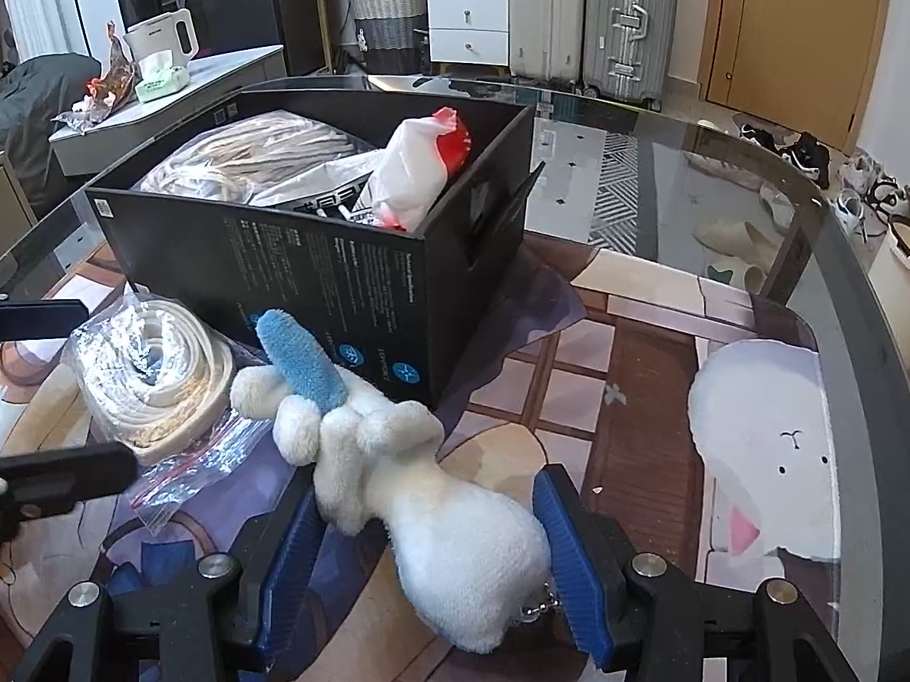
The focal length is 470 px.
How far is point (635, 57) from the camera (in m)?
1.404
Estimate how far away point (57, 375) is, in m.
0.189
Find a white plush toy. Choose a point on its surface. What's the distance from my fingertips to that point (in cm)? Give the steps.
Where the fingertips would meet: pixel (435, 491), depth ~ 12.9 cm
White plush toy: pixel (470, 551), depth ~ 9.7 cm
Ahead = object depth - fingertip depth = 9.7 - 12.9 = -3.2 cm
Right of the fingertips ~ 0.7 cm
Down from the fingertips ~ 0.5 cm
Total distance = sqrt(ahead**2 + right**2 + down**2) = sqrt((-3.2)**2 + 0.7**2 + 0.5**2) = 3.3 cm
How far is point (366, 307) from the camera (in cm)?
14.3
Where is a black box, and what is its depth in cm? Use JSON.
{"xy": [393, 304], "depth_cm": 13.7}
